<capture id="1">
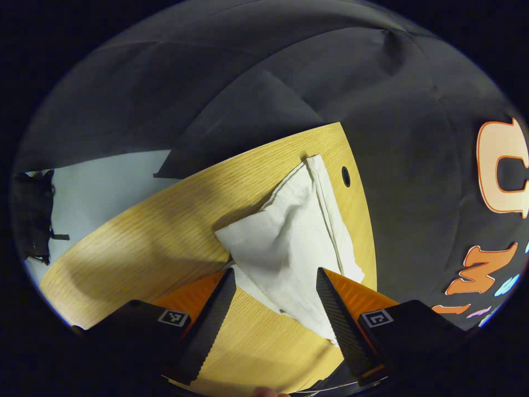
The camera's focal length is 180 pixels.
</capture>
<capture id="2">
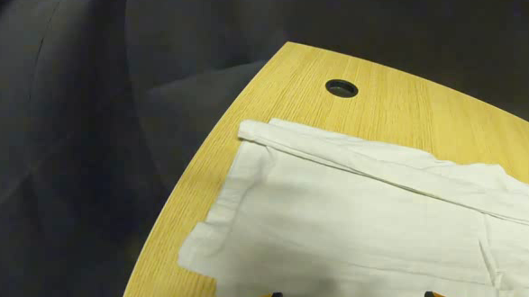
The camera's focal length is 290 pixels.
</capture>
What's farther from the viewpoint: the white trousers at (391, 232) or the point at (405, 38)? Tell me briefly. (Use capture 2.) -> The point at (405, 38) is further away.
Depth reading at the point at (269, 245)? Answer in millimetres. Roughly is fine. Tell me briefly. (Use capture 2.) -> It's 251 millimeters away.
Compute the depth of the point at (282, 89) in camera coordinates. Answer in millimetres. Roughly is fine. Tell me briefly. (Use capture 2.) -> 451 millimeters.
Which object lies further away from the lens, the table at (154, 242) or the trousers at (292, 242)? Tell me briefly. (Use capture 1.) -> The trousers, I'd say.
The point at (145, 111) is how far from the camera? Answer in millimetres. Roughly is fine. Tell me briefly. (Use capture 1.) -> 308 millimeters or so.
